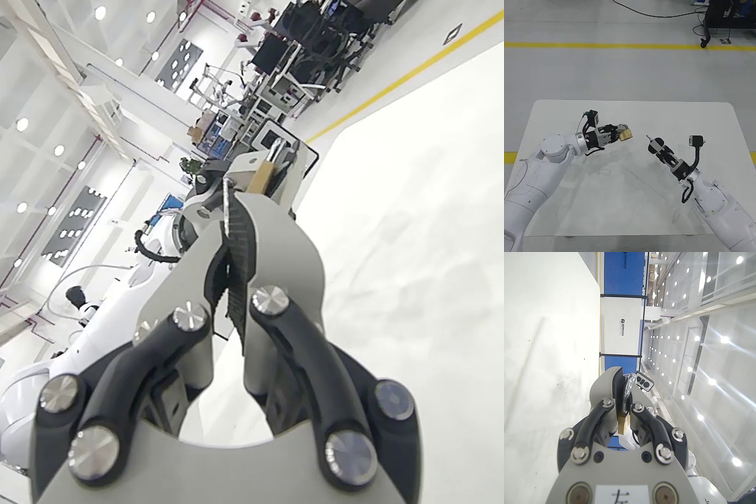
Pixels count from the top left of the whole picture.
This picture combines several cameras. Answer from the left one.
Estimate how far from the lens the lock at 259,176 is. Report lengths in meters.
0.209 m, roughly.
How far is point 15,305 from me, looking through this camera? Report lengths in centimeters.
Somewhere near 537.4 cm.
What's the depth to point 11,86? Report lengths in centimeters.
It's roughly 349.2 cm from the lens.
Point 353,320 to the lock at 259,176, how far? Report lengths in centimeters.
Roughly 21.2 cm in a straight line.
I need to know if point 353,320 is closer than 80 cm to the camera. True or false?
True
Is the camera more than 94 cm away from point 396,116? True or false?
False
